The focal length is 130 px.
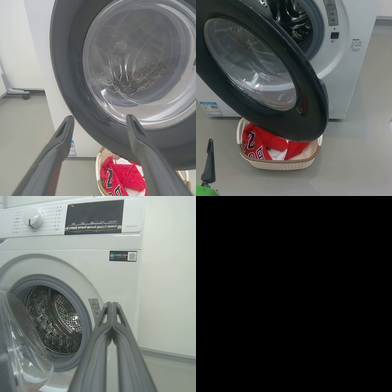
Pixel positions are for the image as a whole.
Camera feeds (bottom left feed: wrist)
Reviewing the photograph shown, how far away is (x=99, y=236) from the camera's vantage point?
210 millimetres

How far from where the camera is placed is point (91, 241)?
21.4 centimetres

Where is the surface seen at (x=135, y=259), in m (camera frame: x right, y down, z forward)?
(0.056, -0.052, 0.202)

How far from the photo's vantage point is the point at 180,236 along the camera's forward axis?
1.836ft

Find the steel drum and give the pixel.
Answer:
(55, 318)

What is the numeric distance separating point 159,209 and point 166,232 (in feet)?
0.35

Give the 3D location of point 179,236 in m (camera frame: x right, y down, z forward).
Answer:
(0.359, -0.253, 0.560)

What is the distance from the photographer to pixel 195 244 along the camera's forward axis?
1.783 feet

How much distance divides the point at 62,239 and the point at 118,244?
0.308 feet

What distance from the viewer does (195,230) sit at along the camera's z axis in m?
0.53

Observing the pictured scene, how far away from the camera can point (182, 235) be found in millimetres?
554

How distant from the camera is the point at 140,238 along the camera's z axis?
19.4 centimetres

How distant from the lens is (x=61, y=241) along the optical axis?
0.23 metres
